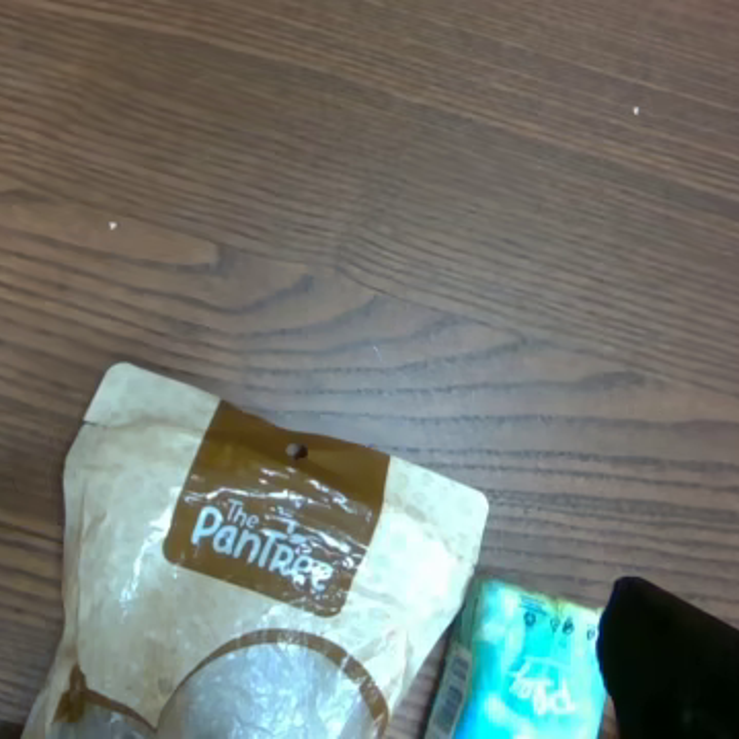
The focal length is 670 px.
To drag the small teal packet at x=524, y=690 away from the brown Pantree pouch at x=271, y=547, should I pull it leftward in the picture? no
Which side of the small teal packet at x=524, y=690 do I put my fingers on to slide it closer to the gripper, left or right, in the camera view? right
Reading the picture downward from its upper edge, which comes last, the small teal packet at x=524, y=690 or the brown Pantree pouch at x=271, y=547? the small teal packet
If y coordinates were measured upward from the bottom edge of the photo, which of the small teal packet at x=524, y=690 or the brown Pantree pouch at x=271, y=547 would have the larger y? the brown Pantree pouch
